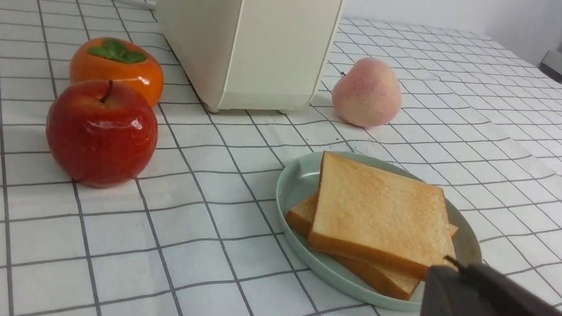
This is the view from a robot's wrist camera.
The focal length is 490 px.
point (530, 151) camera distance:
0.712 meters.
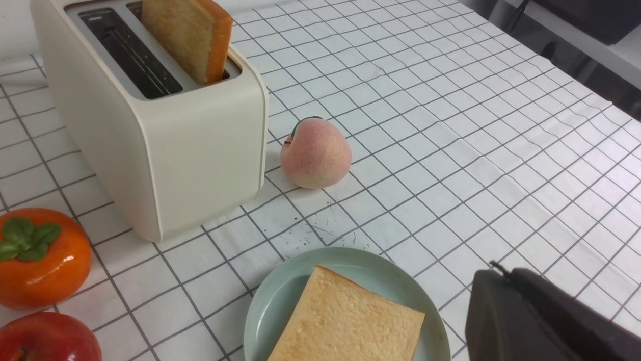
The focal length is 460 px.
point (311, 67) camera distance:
0.729 meters.
